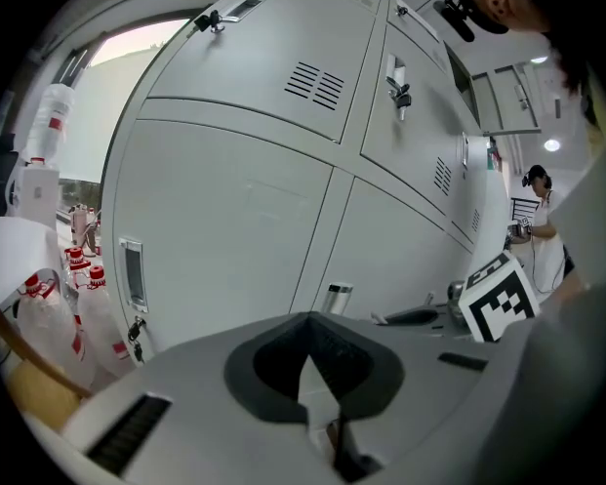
Tell me how far into the scene the surface at <285, 205> sits, measured from the camera. [millimetres]
158 millimetres.
Determine the additional camera distance of the surface at <338, 217> over the surface at <242, 147>. [millimetres]
44 millimetres.
How far from the camera would you say the surface at <172, 248> is? [millimetres]
135 millimetres.
Can you tell how far the surface at <225, 157> is from the camera? [millimetres]
131 millimetres.
Where along the depth axis is the surface at <291, 186>, counting from the camera? [millimetres]
155 millimetres.
Estimate how far from the lens the surface at <225, 120> is. [millimetres]
121 millimetres.
How far is the surface at <291, 186> from the surface at <242, 147>? [millimetres]
67 millimetres.
Tell me the distance between the surface at <285, 205> and the surface at <225, 120>. [millimetres]
117 millimetres.
